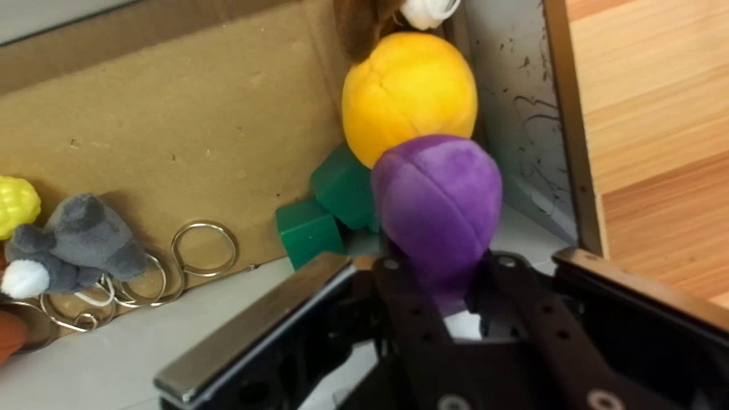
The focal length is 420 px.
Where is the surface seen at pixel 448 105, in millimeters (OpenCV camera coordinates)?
(35, -42, 175)

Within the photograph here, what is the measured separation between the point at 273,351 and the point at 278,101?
16.8cm

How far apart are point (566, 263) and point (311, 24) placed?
0.556ft

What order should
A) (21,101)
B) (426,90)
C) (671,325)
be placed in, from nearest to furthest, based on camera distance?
1. (671,325)
2. (426,90)
3. (21,101)

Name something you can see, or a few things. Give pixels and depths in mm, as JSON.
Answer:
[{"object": "purple plush toy", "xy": [438, 193], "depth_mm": 129}, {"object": "yellow ball-shaped toy", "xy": [408, 94], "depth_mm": 173}, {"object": "grey plush", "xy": [85, 238], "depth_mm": 212}]

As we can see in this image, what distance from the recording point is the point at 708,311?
101 mm

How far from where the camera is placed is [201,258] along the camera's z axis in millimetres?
256

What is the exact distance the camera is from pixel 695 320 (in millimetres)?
98

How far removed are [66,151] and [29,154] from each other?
0.017m

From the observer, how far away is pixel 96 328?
0.803 feet

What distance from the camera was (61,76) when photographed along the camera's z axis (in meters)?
0.207

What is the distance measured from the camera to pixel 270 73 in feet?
0.738

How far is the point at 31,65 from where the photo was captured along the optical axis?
0.665ft

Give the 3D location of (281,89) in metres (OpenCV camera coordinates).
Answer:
(-0.046, -0.064, 0.230)

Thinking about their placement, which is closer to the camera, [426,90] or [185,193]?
[426,90]

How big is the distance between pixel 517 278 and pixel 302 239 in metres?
0.144

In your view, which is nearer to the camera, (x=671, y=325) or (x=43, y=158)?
(x=671, y=325)

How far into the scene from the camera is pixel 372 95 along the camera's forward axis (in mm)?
178
